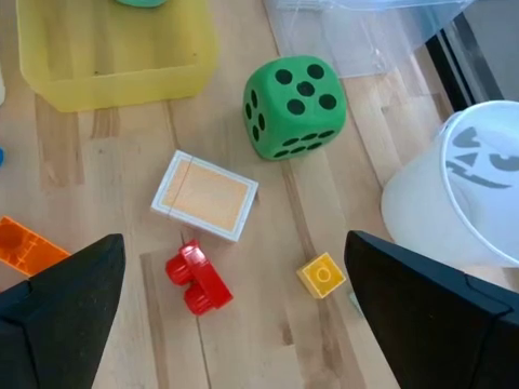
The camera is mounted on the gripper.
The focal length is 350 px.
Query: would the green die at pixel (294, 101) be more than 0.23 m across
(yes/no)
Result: no
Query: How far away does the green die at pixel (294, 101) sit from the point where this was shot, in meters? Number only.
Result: 0.320
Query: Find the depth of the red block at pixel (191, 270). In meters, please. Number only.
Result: 0.315
